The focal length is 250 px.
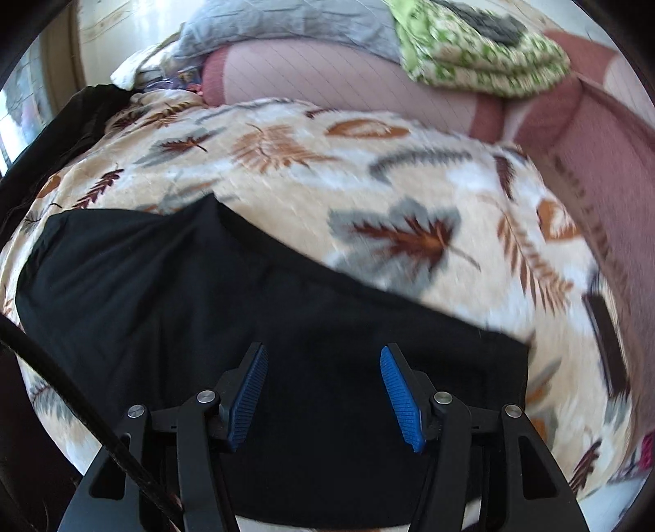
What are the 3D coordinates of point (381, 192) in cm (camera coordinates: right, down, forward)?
(6.7, -10.2, 27.0)

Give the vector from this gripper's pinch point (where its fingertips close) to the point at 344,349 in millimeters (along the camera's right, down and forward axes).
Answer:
(13, 8, 31)

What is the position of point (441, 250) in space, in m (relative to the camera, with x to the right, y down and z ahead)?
(0.114, -0.030, 0.224)

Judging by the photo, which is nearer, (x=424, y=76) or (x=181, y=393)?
(x=181, y=393)

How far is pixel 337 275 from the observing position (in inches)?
7.87

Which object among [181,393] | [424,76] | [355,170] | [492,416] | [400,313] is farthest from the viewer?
[424,76]

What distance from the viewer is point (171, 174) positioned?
0.276 meters

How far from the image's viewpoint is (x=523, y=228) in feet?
0.869

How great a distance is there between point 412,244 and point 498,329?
0.113 meters

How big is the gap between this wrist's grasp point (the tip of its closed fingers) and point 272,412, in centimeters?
5.4

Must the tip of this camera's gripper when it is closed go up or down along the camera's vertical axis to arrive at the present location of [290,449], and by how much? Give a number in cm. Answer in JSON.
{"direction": "down", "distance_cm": 6.4}

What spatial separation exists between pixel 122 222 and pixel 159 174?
0.124 metres

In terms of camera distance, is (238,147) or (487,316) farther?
(238,147)

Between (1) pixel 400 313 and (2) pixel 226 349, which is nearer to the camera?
(2) pixel 226 349

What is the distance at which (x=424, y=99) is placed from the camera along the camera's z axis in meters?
0.426

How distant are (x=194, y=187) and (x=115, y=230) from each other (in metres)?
0.111

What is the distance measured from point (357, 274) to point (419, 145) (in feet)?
1.001

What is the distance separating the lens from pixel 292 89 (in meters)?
0.458

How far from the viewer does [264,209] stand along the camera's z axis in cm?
24.3

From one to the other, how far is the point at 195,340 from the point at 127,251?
4.56 inches

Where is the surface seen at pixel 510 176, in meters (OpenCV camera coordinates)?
(0.358, -0.201, 0.351)

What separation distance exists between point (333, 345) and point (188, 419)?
0.112 meters

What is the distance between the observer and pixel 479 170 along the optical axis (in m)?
0.315

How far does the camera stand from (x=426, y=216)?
251 mm

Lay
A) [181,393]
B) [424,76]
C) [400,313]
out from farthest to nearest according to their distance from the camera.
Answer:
[424,76] > [400,313] > [181,393]

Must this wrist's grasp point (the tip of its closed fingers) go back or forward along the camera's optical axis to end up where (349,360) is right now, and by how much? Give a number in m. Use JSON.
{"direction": "forward", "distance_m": 0.027}

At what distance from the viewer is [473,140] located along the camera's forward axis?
44.7cm
